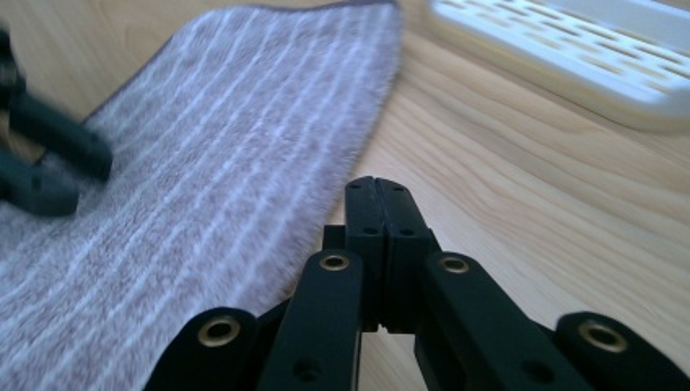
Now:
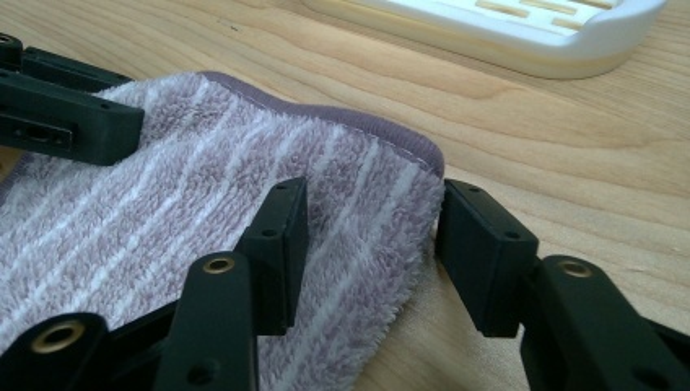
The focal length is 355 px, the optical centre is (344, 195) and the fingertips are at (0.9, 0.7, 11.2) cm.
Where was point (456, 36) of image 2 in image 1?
[558, 80]
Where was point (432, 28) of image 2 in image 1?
[538, 70]
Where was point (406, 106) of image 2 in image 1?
[503, 125]
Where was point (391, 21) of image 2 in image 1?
[504, 58]
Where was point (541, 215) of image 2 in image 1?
[602, 227]
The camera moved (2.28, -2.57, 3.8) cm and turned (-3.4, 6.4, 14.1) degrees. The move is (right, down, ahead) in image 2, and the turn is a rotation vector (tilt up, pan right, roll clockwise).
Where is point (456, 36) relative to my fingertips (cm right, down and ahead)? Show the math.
Same point in image 1: (558, 80)
Lens distortion: small
Corrected for the turn = (558, 80) rotated by (3.4, -6.4, -14.1) degrees = (477, 20)
Parallax in x = 477 − 456 = 21 px
Pixels from centre = 477 − 344 = 133 px
Depth = (focal length × move right − pixels from centre × move ahead) / parallax = (355 × 2.28 − 133 × 3.8) / 21 = (809.4 − 505.4) / 21 = 304 / 21 = 14.5 cm
Right of the camera = (x − centre x) × depth / focal length = (456 − 344) × 14.5 / 355 = 4.6 cm
Down from the camera = (y − centre y) × depth / focal length = (36 − 195) × 14.5 / 355 = -6.5 cm
From the fingertips = (right, down, depth) − fingertips = (4.6, -6.5, 14.5) − (0.9, 0.7, 11.2) = (3.7, -7.2, 3.3) cm
If I closed now, would that point be between the fingertips? no
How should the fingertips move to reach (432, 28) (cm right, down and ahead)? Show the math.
Same point in image 1: (538, 70)
Lens distortion: small
Corrected for the turn = (538, 70) rotated by (3.4, -6.4, -14.1) degrees = (457, 14)
Parallax in x = 457 − 432 = 25 px
Pixels from centre = 457 − 344 = 113 px
Depth = (focal length × move right − pixels from centre × move ahead) / parallax = (355 × 2.28 − 113 × 3.8) / 25 = (809.4 − 429.4) / 25 = 380 / 25 = 15.2 cm
Right of the camera = (x − centre x) × depth / focal length = (432 − 344) × 15.2 / 355 = 3.8 cm
Down from the camera = (y − centre y) × depth / focal length = (28 − 195) × 15.2 / 355 = -7.2 cm
From the fingertips = (right, down, depth) − fingertips = (3.8, -7.2, 15.2) − (0.9, 0.7, 11.2) = (2.9, -7.9, 4.0) cm
If I closed now, would that point be between the fingertips? no
